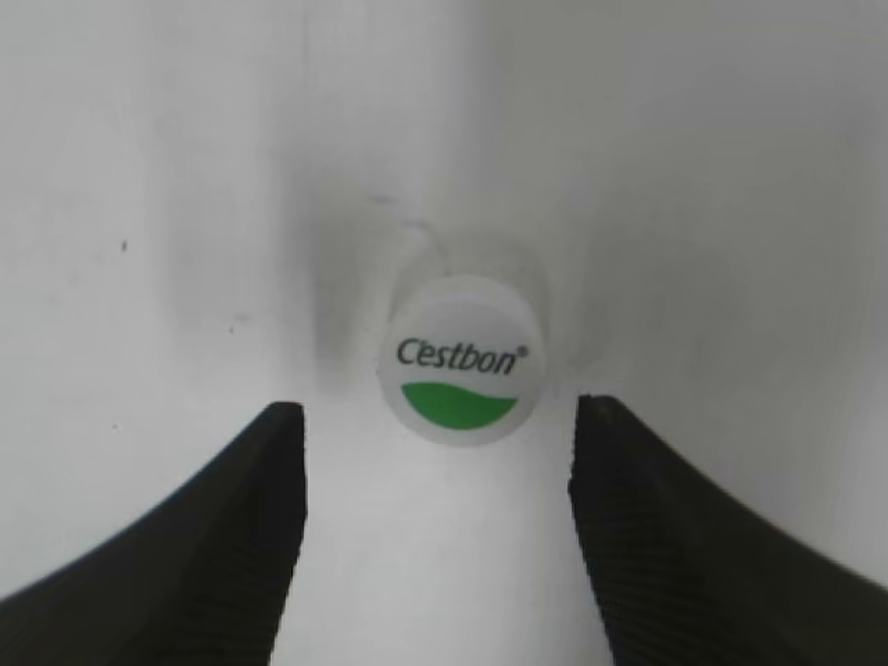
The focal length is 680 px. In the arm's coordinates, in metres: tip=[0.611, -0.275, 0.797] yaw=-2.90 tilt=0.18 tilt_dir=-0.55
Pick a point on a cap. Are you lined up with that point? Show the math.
Cap: pixel (461, 354)
Where the gripper would land: (442, 443)
Error right in the image: about 0.004 m
Error up in the image: about 0.025 m
Image right, in the arm's axes = (cos(yaw), sin(yaw)) = (cos(-2.90), sin(-2.90)) = (-0.971, -0.239)
Image up, in the arm's axes = (-sin(yaw), cos(yaw)) = (0.239, -0.971)
Move = error right * image right + error up * image up = 0.004 * (-0.971, -0.239) + 0.025 * (0.239, -0.971) = (0.002, -0.025) m
New position = tip + move = (0.611, -0.275) + (0.002, -0.025) = (0.613, -0.300) m
Length of the move = sqrt(0.002^2 + (-0.025)^2) = 0.025 m
Lined up (within 0.02 m)? 0.025 >= 0.02, so no
